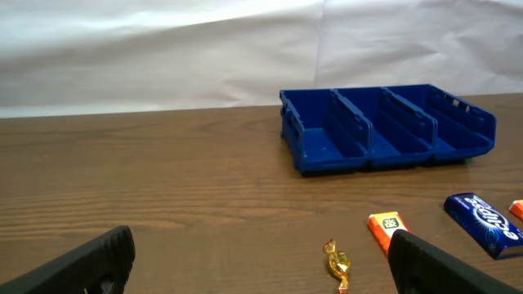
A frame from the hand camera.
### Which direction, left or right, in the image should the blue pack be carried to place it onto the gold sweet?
left

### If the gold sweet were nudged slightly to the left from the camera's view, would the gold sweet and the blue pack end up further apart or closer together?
further apart

